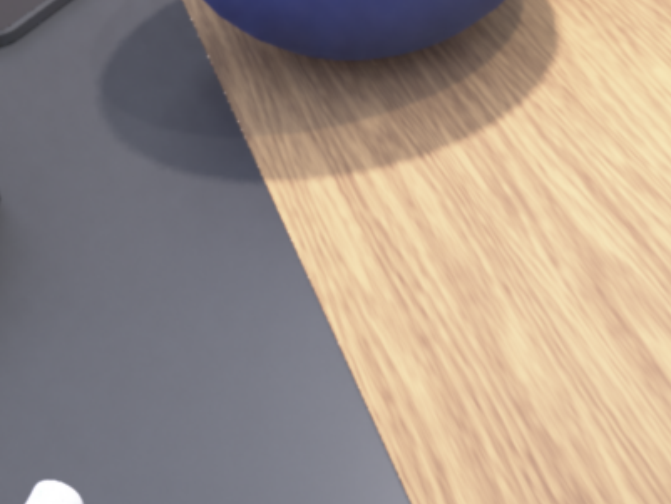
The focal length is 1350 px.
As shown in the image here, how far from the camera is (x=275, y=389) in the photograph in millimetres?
400

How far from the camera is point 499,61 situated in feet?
1.752

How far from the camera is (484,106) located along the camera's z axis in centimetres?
50.9

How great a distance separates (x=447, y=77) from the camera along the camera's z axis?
529 millimetres

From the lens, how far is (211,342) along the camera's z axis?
42.1 centimetres

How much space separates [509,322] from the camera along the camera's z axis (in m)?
0.410

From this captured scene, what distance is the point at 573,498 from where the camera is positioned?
35.2 centimetres

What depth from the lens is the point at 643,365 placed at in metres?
0.388
